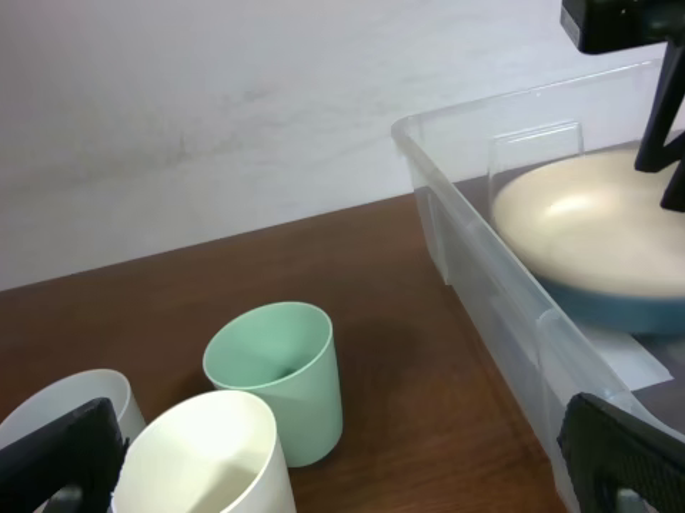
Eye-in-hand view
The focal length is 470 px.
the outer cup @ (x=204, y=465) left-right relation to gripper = left
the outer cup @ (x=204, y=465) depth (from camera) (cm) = 25.5
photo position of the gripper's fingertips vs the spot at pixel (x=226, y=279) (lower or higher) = lower
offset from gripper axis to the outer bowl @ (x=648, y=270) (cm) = right 23.1, then down 9.0
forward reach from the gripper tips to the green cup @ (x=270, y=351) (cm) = 18.8
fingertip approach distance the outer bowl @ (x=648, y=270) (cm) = 24.1
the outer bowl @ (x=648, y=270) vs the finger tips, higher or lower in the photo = higher
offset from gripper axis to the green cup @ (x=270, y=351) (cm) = left 5.2, then down 12.6
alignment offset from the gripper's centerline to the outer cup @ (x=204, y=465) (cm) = left 7.7, then down 14.3
